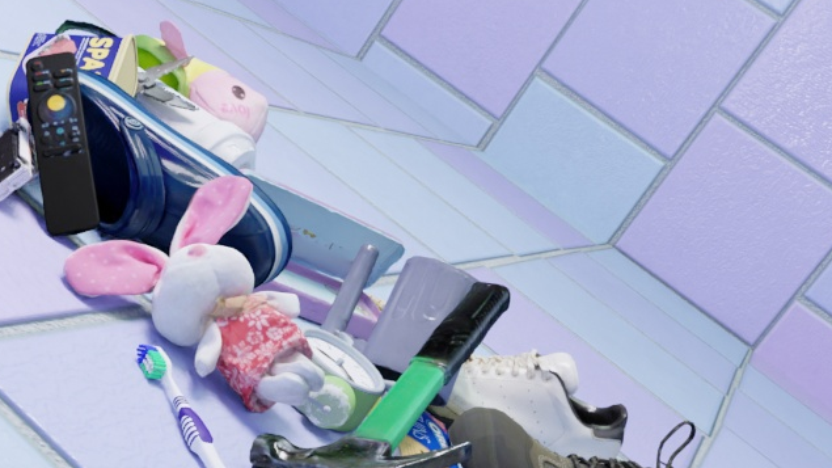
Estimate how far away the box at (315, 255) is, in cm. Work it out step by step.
Edges: (245, 175), (404, 249)
Physical size across the line of sight ≈ 16.0 cm
Size in pixels = √((404 − 245)² + (249 − 175)²) = 175 px
Focal length ≈ 1200 px
Distance from the camera = focal length × physical size / size in pixels = 1200 × 16.0 / 175 = 109.7 cm
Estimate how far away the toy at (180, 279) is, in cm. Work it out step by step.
Edges: (197, 188), (306, 403)
Physical size across the line of sight ≈ 17.0 cm
Size in pixels = √((306 − 197)² + (403 − 188)²) = 241 px
Distance from the camera = focal length × physical size / size in pixels = 1200 × 17.0 / 241 = 84.6 cm
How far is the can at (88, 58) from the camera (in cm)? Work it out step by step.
Edges: (10, 83), (136, 54)
Physical size across the line of sight ≈ 11.5 cm
Size in pixels = √((136 − 10)² + (83 − 54)²) = 129 px
Distance from the camera = focal length × physical size / size in pixels = 1200 × 11.5 / 129 = 107.0 cm
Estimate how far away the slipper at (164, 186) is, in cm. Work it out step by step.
Edges: (79, 97), (291, 246)
Physical size across the line of sight ≈ 20.8 cm
Size in pixels = √((291 − 79)² + (246 − 97)²) = 259 px
Distance from the camera = focal length × physical size / size in pixels = 1200 × 20.8 / 259 = 96.4 cm
